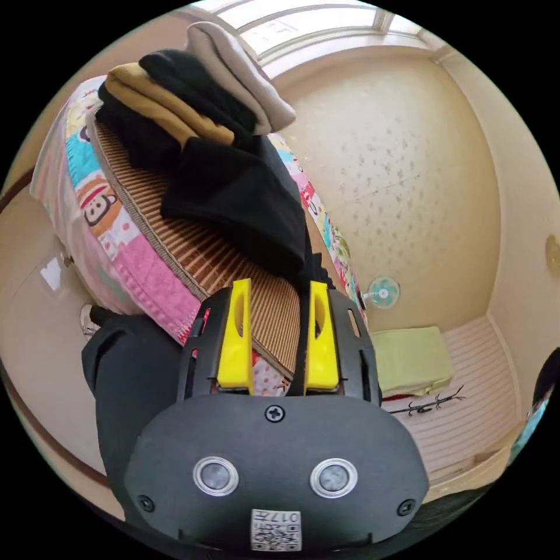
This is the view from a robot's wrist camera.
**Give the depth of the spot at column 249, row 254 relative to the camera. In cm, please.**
Around 24.7 centimeters.

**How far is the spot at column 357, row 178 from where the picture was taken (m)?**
1.151 meters or so.

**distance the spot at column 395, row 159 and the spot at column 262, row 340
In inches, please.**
It's about 66.1 inches.

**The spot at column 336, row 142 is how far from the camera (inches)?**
Around 40.4 inches.

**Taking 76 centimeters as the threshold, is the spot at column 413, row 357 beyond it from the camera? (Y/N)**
Y.

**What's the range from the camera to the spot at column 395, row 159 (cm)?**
I'd estimate 94.8 centimeters.

